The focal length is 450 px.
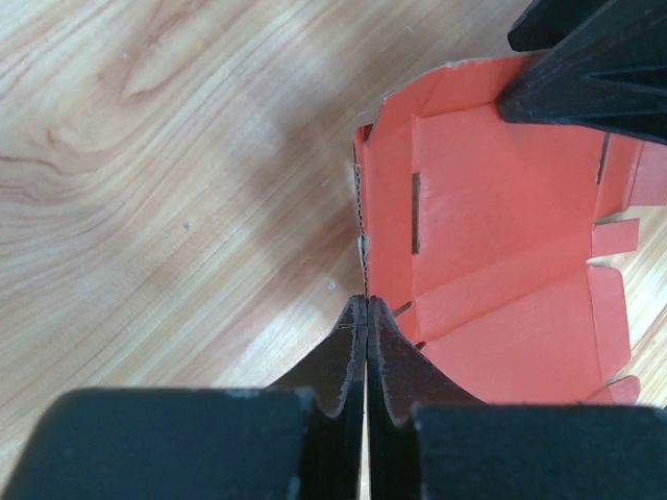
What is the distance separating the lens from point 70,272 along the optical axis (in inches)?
6.51

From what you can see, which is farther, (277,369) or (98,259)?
(277,369)

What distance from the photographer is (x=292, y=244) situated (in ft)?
0.621

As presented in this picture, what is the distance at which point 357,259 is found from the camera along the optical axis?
200 mm

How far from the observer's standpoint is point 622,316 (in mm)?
259

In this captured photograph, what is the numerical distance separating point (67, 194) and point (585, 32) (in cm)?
17.5

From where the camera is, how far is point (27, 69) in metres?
0.151

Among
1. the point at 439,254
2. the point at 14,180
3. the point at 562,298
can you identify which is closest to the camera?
the point at 14,180

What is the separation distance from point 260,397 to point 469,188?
16.7 centimetres

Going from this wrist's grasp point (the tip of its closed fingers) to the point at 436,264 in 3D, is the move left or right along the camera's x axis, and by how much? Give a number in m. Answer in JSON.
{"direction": "right", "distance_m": 0.034}

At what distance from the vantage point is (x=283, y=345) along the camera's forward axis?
0.643 feet

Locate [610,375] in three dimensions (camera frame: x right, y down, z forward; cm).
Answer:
(17.1, 7.8, 26.2)

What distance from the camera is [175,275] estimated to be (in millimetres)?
177

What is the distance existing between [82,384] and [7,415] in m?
0.025

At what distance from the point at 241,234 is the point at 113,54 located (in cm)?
7.5

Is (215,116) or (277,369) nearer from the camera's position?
(215,116)

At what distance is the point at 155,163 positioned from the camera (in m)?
0.167

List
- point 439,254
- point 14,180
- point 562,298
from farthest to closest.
1. point 562,298
2. point 439,254
3. point 14,180

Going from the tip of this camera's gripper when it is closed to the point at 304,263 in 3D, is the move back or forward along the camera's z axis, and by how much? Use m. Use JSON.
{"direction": "forward", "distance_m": 0.044}

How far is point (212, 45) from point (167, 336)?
0.363 ft

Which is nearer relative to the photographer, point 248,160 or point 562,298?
point 248,160

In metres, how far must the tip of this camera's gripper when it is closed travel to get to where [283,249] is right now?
0.054

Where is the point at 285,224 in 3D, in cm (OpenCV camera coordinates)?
(-1.9, -1.0, 18.7)

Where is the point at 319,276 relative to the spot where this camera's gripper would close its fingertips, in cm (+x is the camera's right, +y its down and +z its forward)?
(-1.7, -0.7, 4.7)

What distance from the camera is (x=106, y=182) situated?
164mm

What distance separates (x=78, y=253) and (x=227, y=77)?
82 millimetres

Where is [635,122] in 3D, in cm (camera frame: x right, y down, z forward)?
(10.4, -4.4, 14.6)
